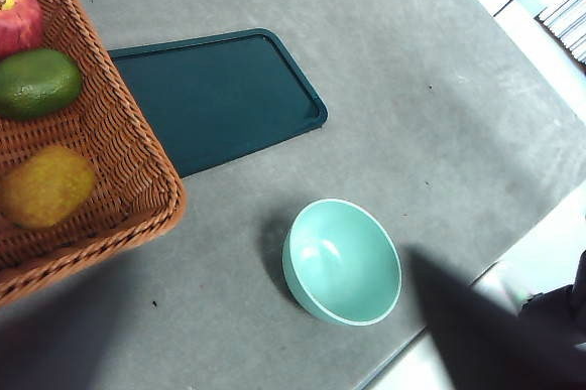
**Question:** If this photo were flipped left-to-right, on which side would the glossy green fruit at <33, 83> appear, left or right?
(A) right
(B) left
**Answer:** A

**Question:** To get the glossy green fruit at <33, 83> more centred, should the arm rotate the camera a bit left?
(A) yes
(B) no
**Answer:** A

